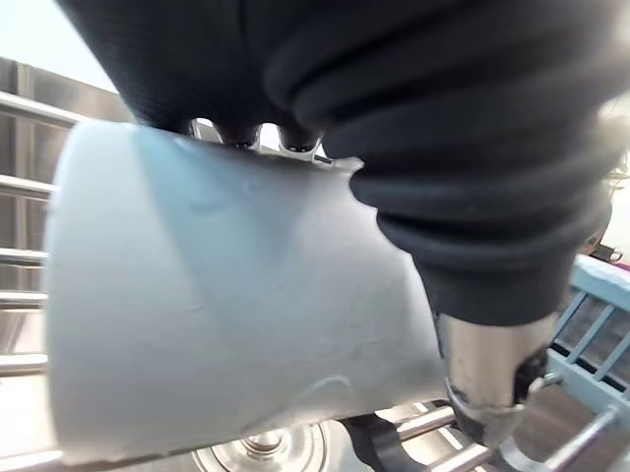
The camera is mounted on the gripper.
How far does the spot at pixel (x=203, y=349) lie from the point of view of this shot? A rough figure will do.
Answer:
Depth: 70 mm.
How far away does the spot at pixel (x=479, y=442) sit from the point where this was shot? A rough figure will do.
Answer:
Maybe 88 mm.
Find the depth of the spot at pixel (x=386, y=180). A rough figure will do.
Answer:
Roughly 60 mm.
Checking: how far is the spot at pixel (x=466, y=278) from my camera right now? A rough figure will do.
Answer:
That's 62 mm.
